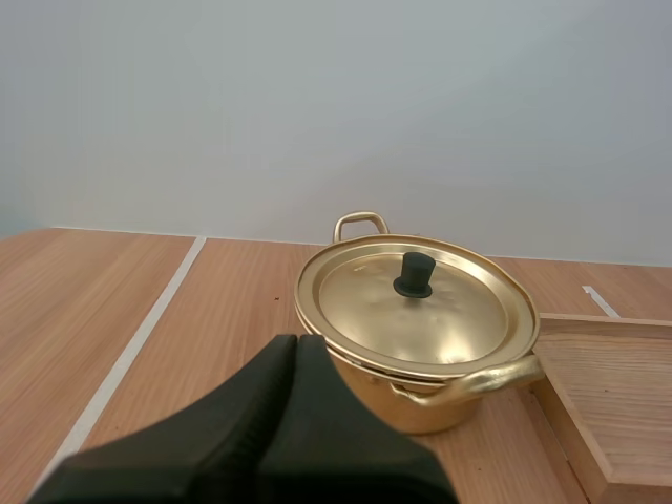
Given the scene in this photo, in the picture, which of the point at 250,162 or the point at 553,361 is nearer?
the point at 553,361

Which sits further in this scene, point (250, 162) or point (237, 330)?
point (250, 162)

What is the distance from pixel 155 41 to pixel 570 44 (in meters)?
0.40

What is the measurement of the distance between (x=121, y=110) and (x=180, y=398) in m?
0.31

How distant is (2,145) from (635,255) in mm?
753

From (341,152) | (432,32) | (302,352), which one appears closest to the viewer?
(302,352)

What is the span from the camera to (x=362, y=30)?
38.7cm

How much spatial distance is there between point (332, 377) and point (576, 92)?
0.45 metres

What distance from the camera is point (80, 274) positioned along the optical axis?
0.41 metres

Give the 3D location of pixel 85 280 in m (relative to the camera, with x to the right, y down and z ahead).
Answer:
(-0.253, 0.029, 0.397)

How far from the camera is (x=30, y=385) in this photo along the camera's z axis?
0.28m

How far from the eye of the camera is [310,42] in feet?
1.29

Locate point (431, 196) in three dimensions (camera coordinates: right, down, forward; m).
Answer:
(0.101, -0.062, 0.472)

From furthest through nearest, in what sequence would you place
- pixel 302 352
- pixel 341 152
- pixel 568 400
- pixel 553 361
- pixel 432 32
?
1. pixel 341 152
2. pixel 432 32
3. pixel 553 361
4. pixel 568 400
5. pixel 302 352

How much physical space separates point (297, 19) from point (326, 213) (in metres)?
0.20

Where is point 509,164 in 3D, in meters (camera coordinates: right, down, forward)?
(0.185, -0.097, 0.453)

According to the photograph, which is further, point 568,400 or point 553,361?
point 553,361

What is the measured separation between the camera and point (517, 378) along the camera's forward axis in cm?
20.2

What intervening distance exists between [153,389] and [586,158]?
48.1cm

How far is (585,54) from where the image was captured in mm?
398

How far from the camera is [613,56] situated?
0.40 metres

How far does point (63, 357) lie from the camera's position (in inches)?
12.10

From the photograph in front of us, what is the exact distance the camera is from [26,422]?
25.7cm
